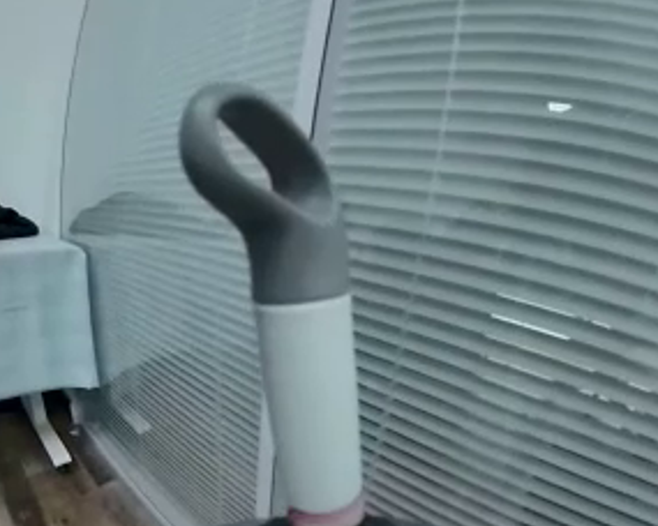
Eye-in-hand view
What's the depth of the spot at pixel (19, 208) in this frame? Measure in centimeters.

About 113.0 centimeters from the camera.

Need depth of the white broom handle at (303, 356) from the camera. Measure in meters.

0.079 meters or so.

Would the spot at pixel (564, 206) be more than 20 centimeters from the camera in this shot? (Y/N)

Y

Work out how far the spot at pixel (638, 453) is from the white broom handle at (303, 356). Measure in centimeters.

Roughly 36.8 centimeters.

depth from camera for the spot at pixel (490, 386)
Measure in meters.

About 0.322 meters from the camera.

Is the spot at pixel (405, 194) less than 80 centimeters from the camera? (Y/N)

Y

